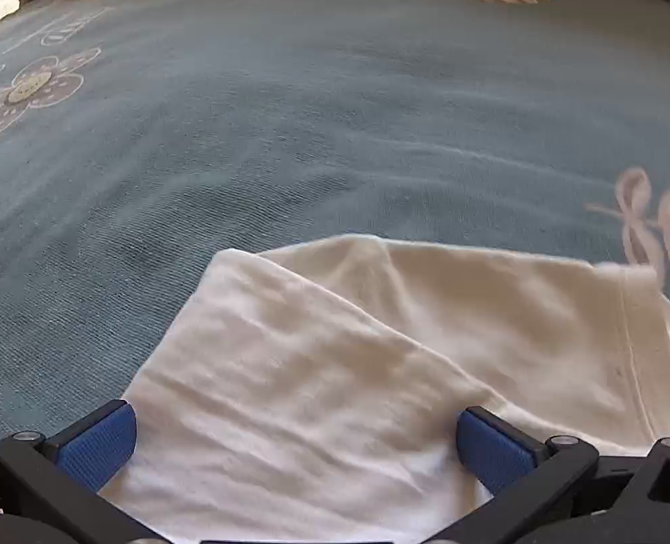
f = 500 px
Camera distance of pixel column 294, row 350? Relative to the camera, pixel column 294, row 350 sits at a depth of 0.170 m.
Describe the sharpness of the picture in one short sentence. The picture is somewhat soft, with fine details a little blurred.
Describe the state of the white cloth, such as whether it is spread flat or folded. folded over and slightly wrinkled
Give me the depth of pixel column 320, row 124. From the viewpoint of this photo, pixel column 320, row 124 is 0.274 m away.
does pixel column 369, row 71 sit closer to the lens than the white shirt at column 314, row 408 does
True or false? False.
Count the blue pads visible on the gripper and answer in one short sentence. There are two blue pads on the gripper.
